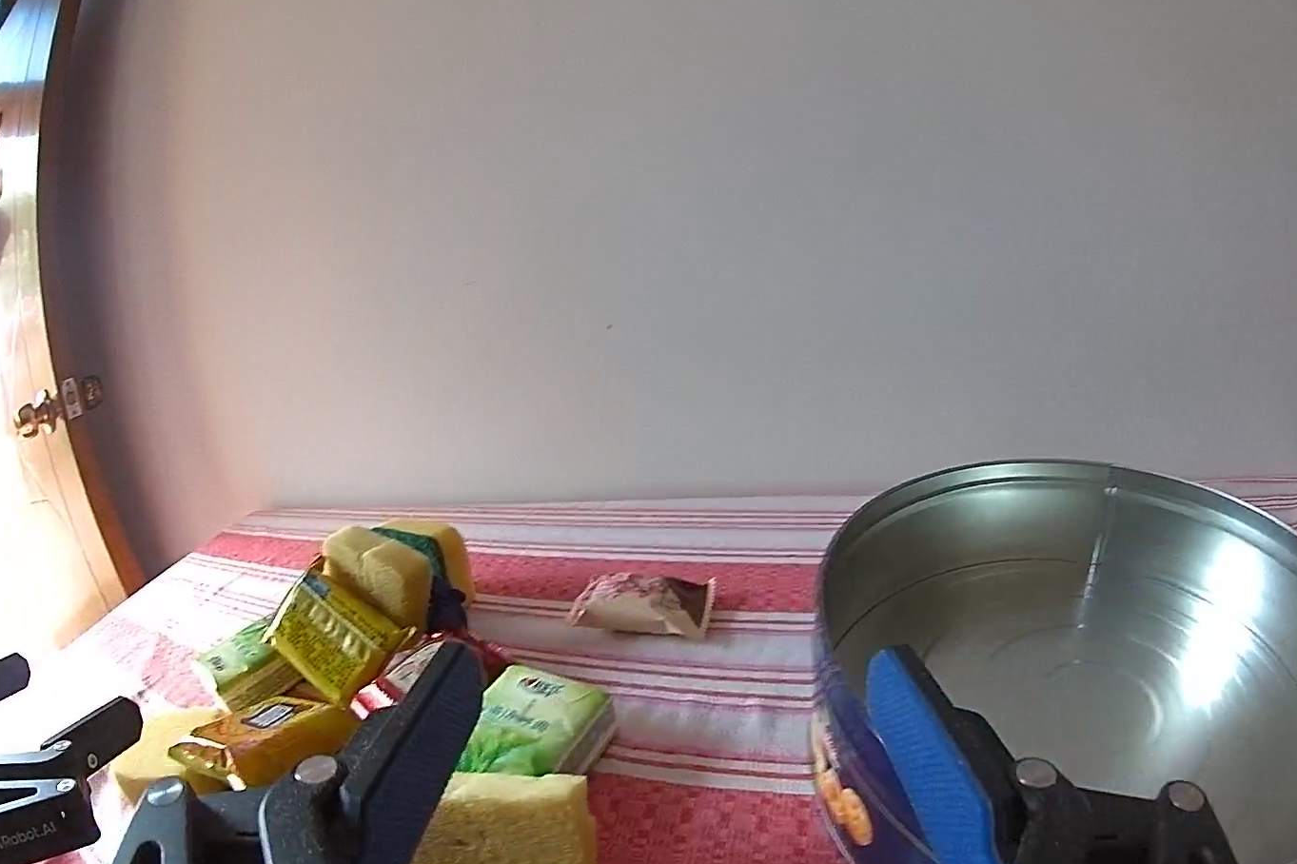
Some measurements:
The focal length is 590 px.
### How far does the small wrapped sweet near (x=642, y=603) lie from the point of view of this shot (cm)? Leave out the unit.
28.8

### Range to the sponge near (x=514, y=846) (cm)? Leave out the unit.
13.7

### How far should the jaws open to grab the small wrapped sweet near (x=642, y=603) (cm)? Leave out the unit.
3.0

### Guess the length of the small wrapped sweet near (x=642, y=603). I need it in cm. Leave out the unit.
7.0

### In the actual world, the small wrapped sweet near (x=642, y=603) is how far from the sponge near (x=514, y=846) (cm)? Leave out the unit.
15.9

